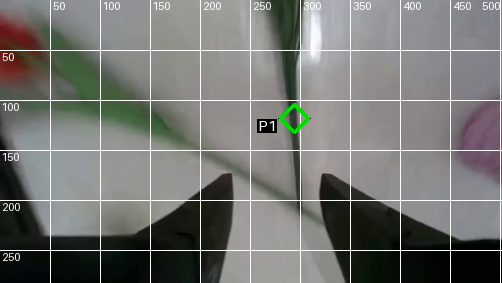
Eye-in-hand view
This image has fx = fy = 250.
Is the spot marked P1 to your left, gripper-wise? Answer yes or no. No.
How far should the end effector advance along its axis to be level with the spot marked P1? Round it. Approximately 3 in.
